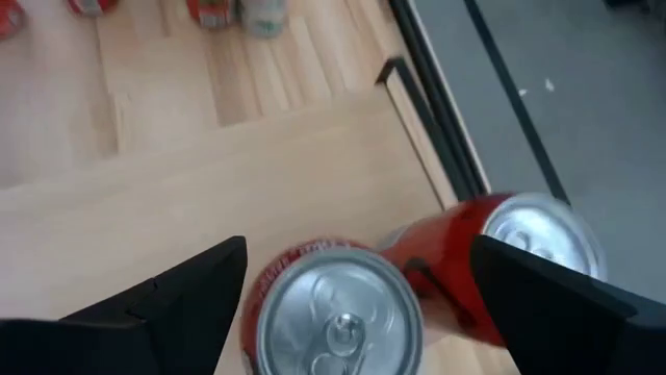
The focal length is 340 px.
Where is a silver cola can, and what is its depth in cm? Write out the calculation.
Location: (262, 17)
Opposite edges: (241, 18), (285, 18)
Span in pixels = 285 − 241 = 44 px
Actual span ≈ 5.4 cm
Distance from the camera = focal length × actual span / span in pixels = 340 × 5.4 / 44 = 41.7 cm
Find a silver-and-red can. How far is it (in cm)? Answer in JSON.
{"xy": [331, 322], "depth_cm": 10.8}
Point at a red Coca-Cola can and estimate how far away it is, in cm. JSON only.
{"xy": [528, 220], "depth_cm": 13.2}
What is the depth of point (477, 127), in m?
1.498
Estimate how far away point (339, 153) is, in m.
0.259
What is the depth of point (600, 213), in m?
1.505
